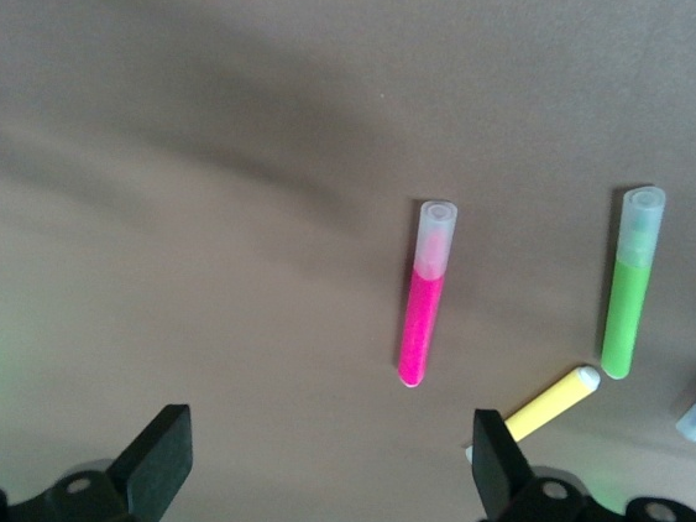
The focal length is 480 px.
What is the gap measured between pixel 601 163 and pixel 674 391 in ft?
0.64

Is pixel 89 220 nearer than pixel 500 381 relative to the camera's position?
Yes

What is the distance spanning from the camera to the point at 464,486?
1.385ft

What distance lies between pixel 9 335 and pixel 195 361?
0.11 metres

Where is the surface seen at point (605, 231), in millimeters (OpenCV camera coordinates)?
(114, -13, 209)

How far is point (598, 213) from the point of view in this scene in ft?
0.66

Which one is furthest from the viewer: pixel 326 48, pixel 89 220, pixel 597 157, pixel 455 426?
pixel 455 426

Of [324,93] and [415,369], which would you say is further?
[415,369]

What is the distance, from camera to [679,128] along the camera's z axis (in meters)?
0.17

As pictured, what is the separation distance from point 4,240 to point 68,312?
5.5 centimetres

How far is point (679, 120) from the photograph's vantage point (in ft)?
0.56

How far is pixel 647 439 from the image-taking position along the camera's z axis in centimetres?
34.3

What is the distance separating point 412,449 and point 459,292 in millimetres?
185

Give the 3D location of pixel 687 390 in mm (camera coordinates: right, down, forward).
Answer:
(215, 82, 295)

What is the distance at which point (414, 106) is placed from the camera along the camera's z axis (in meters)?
0.17

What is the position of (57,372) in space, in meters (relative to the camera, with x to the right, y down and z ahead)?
(-0.191, 0.074, 0.319)

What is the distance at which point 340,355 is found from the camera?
11.30 inches

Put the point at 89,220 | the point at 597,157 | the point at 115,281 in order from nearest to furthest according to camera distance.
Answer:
the point at 597,157 < the point at 89,220 < the point at 115,281

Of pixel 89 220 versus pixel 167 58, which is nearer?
pixel 167 58

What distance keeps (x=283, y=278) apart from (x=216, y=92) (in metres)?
0.10

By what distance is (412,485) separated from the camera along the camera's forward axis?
0.42 m

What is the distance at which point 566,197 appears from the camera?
0.20m

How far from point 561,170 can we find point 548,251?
4.5 centimetres
